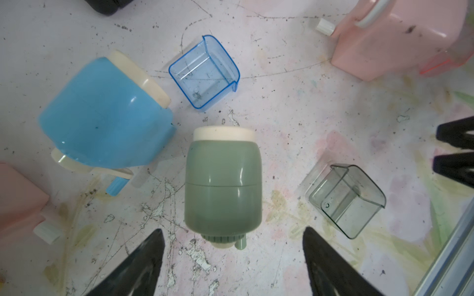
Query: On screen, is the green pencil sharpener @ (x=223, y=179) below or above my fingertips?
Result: above
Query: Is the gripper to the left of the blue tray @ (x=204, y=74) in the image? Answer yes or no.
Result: no
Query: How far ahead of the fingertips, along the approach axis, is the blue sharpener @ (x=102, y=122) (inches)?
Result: 1.3 in
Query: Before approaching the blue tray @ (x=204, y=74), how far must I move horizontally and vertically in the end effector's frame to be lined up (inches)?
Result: left: 1.4 in / up: 2.7 in
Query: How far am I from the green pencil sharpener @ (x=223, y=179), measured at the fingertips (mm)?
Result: 31 mm
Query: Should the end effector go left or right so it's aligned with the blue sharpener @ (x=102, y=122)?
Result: left
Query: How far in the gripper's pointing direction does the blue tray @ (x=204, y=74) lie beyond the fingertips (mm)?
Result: 144 mm
